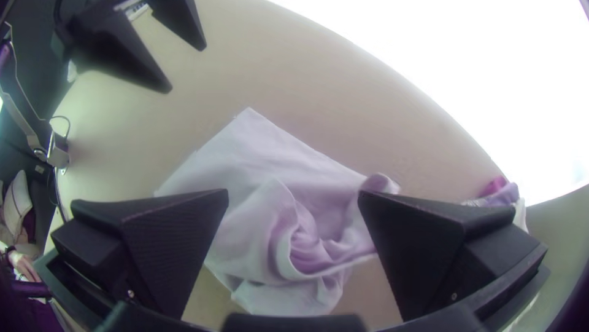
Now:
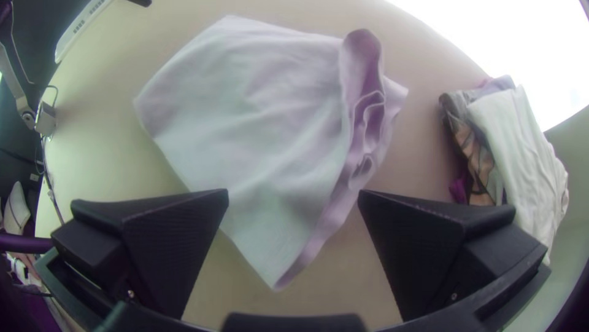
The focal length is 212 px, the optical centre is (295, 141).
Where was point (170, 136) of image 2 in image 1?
hidden
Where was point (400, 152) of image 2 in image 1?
hidden
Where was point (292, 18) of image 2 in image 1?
[317, 112]
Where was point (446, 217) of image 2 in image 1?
on the gripper
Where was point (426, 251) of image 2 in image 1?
on the gripper
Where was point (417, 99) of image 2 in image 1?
hidden
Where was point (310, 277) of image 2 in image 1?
out of view
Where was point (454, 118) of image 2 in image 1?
hidden
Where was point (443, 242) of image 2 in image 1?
on the gripper
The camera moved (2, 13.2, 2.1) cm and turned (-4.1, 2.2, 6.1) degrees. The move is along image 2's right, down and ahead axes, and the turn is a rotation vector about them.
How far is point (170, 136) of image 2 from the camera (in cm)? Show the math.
Same point in image 1: hidden, so can't triangulate
Estimated depth ≈ 18.3 cm
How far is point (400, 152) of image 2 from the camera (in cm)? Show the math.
Same point in image 1: hidden, so can't triangulate
Estimated depth ≈ 24.2 cm
